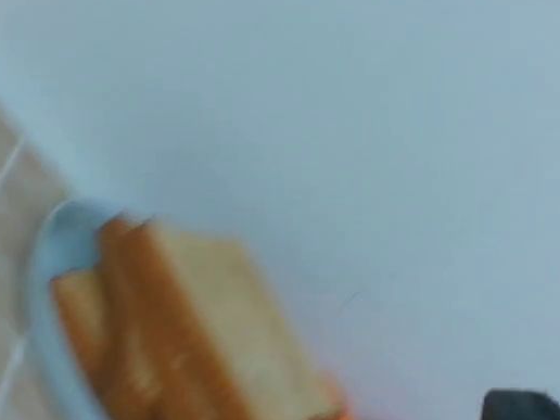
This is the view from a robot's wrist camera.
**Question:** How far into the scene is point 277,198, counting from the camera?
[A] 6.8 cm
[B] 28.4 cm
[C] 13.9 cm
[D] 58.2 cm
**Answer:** D

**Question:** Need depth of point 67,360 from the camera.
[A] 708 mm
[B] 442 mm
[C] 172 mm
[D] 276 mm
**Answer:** B

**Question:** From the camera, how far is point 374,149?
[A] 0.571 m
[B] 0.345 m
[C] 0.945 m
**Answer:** A

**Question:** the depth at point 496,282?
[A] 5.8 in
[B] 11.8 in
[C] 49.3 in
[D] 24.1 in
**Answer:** D

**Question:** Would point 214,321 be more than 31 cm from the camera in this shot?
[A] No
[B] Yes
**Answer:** B

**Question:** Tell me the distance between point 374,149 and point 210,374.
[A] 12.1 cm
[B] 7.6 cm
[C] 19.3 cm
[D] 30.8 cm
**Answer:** C

